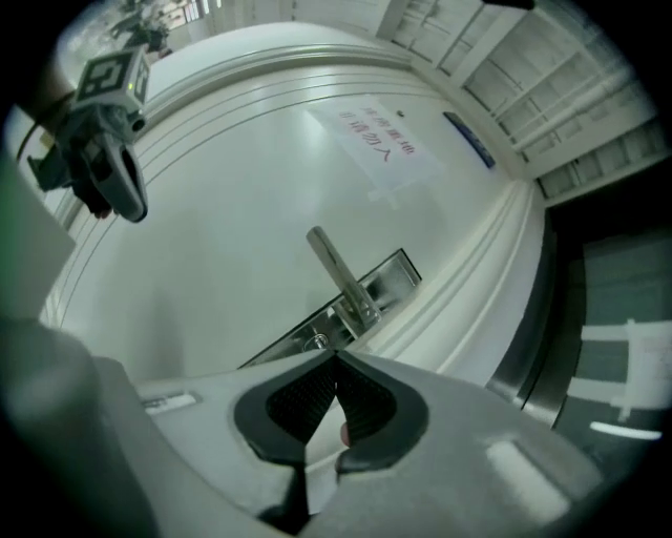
camera range to pixel [444, 200] (centimeters): 30.0
pixel [378, 366] depth estimate (centimeters): 8.3
more remote of pixel [470, 311] and pixel [443, 153]: pixel [443, 153]
distance camera to pixel [475, 232] (centimeters): 30.3
pixel [307, 269] depth value (centimeters): 23.5
distance camera to pixel [261, 309] (centimeters): 21.6
